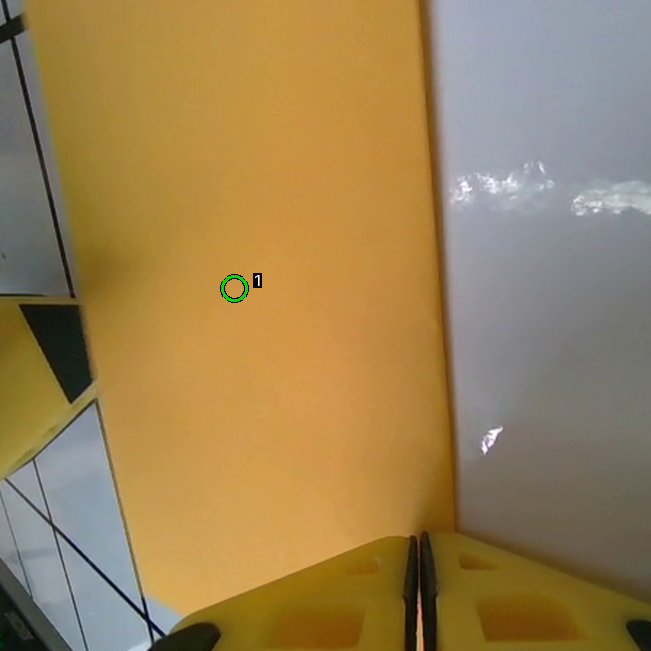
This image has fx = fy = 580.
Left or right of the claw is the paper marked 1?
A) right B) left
B)
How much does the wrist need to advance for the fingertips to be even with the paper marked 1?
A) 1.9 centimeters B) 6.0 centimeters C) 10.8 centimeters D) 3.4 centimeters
D)
